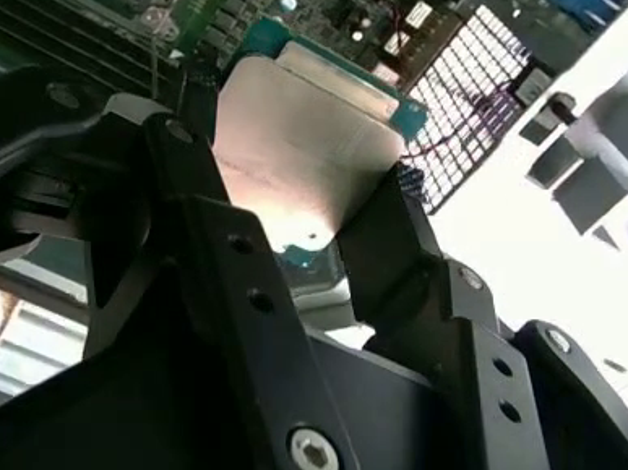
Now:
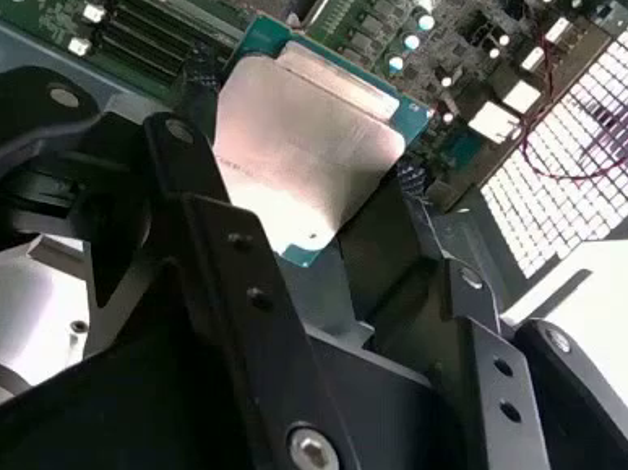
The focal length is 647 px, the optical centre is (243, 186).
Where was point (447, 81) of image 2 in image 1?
hidden
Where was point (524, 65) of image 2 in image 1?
[387, 48]
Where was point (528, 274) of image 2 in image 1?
hidden
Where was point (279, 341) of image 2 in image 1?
on the gripper
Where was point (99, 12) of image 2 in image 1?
out of view
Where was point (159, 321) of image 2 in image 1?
on the gripper
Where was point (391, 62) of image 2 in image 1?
hidden
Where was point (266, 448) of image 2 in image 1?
on the gripper
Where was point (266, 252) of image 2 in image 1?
on the gripper
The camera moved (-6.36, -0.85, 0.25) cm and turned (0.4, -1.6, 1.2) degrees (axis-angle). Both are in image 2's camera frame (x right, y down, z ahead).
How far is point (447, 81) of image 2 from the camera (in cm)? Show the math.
Same point in image 1: hidden, so can't triangulate
Depth ≈ 34.4 cm
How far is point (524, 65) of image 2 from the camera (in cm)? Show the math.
Same point in image 1: (387, 48)
Lens distortion: small
With the camera's turn undone = (387, 48) rotated by (-0.4, 1.6, -1.2) degrees = (403, 49)
Shift in x = 403 - 524 = -121 px
Pixels from centre = 403 - 243 = 160 px
Depth = (focal length * move right - pixels from centre * move ahead) / shift = (647 * (-6.36) - 160 * 0.25) / (-121) = (-4114.92 - 40) / (-121) = -4154.92 / (-121) = 34.3 cm
